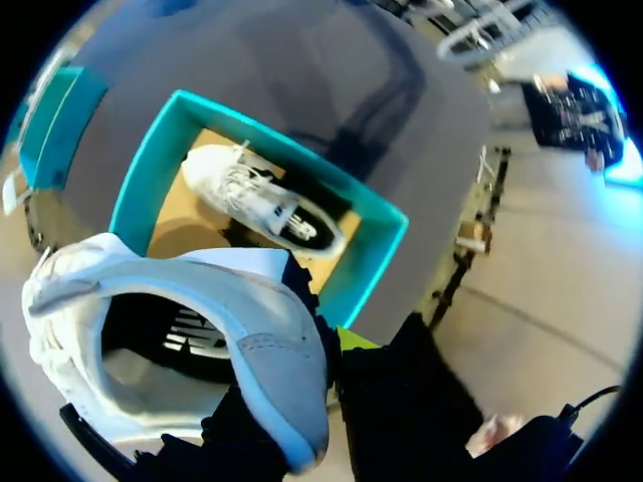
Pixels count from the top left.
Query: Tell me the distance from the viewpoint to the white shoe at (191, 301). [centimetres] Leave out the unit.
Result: 7.0
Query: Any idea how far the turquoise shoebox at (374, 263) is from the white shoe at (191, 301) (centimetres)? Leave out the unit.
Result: 25.6
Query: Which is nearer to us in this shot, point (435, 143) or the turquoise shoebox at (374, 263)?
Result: turquoise shoebox at (374, 263)
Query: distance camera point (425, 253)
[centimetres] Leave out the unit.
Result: 45.7
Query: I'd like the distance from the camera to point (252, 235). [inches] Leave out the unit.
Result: 14.3
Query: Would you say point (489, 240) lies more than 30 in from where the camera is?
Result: Yes.
